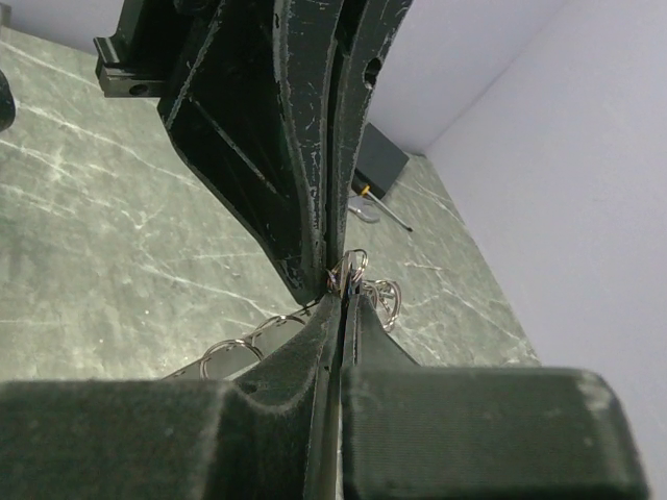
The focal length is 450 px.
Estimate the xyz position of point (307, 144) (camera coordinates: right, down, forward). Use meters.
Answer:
(-0.007, -0.031, 0.134)

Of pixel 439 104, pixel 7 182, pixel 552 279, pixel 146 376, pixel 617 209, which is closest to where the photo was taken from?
pixel 146 376

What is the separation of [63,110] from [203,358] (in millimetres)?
305

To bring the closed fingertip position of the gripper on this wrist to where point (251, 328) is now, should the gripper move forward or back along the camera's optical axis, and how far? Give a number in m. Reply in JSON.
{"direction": "forward", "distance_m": 0.304}

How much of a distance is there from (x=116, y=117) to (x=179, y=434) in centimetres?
56.7

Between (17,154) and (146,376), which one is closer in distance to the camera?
(146,376)

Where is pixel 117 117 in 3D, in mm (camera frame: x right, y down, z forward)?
(-243, -150, 525)

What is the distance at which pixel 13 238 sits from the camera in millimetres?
383

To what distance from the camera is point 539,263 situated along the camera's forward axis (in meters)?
0.727

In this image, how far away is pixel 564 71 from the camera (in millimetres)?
719

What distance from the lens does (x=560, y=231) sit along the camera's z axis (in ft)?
2.306

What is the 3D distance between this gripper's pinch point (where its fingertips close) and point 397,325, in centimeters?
43.5

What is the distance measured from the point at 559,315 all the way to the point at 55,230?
67.3 centimetres

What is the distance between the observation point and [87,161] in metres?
0.466

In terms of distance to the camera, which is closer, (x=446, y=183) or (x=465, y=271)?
(x=465, y=271)

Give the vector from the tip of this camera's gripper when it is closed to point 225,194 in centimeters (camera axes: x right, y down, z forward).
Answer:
(-4.4, -3.8, 1.6)

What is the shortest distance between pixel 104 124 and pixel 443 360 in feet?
1.596

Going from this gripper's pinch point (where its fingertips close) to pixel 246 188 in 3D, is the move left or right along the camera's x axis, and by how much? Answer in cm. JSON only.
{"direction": "left", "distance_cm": 3.6}

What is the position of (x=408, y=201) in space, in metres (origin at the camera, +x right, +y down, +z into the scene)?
(0.130, -0.084, 0.776)

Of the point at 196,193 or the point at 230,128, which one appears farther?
the point at 196,193

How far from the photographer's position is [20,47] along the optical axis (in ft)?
1.668

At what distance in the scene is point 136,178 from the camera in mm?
486

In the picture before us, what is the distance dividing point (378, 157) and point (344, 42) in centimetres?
63.9

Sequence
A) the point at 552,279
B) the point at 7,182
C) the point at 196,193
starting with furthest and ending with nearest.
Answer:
the point at 552,279 → the point at 196,193 → the point at 7,182

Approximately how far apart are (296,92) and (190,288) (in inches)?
13.81

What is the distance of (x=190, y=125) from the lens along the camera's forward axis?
159 mm

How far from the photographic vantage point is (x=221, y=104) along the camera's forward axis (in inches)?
5.91
